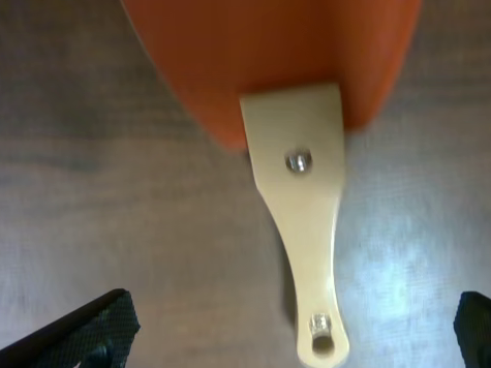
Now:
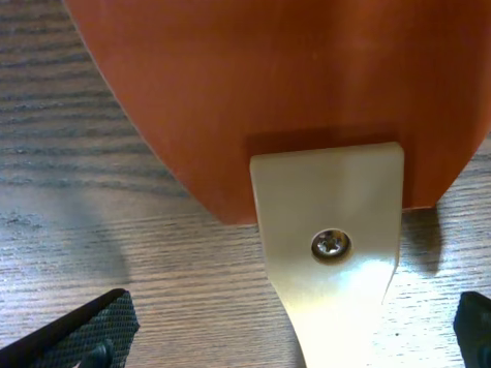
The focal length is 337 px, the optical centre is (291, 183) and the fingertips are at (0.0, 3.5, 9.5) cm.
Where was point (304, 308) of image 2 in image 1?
[283, 208]
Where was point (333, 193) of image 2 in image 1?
[296, 121]
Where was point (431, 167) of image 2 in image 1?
[361, 100]
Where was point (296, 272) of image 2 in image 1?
[276, 182]
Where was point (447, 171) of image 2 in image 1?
[372, 101]
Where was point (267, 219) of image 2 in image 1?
[253, 141]
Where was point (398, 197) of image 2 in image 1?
[340, 123]
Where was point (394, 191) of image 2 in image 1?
[337, 118]
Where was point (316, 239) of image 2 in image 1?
[289, 157]
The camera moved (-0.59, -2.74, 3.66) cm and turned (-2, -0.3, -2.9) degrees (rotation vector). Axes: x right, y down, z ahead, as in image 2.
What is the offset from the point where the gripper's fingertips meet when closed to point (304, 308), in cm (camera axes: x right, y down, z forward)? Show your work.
In image 1: (283, 208)
Lens distortion: small
Without the rotation = (283, 208) rotated by (2, 0.3, 2.9) degrees = (284, 196)
Disparity in y = 196 − 308 = -112 px
Pixels from centre = 196 − 183 = 13 px
Depth = (focal length × move down − pixels from centre × move ahead) / disparity = (337 × (-2.74) − 13 × 3.66) / (-112) = (-923.38 − 47.58) / (-112) = -970.96 / (-112) = 8.7 cm
Right of the camera = (x − centre x) × depth / focal length = (304 − 291) × 8.7 / 337 = 0.3 cm
Down from the camera = (y − centre y) × depth / focal length = (308 − 183) × 8.7 / 337 = 3.2 cm
Offset = (right, down, depth) − fingertips = (0.3, 3.2, 8.7) − (0.0, 3.5, 9.5) = (0.3, -0.3, -0.8) cm
If I closed now, would that point be between the fingertips? yes
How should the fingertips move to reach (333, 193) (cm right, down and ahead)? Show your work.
In image 1: (296, 121)
Lens distortion: small
Without the rotation = (296, 121) rotated by (2, 0.3, 2.9) degrees = (301, 109)
Disparity in y = 109 − 193 = -84 px
Pixels from centre = 109 − 183 = -74 px
Depth = (focal length × move down − pixels from centre × move ahead) / disparity = (337 × (-2.74) − (-74) × 3.66) / (-84) = (-923.38 − (-270.84)) / (-84) = -652.54 / (-84) = 7.8 cm
Right of the camera = (x − centre x) × depth / focal length = (333 − 291) × 7.8 / 337 = 1.0 cm
Down from the camera = (y − centre y) × depth / focal length = (193 − 183) × 7.8 / 337 = 0.2 cm
Offset = (right, down, depth) − fingertips = (1.0, 0.2, 7.8) − (0.0, 3.5, 9.5) = (1.0, -3.3, -1.7) cm
If I closed now, would that point be between the fingertips? no
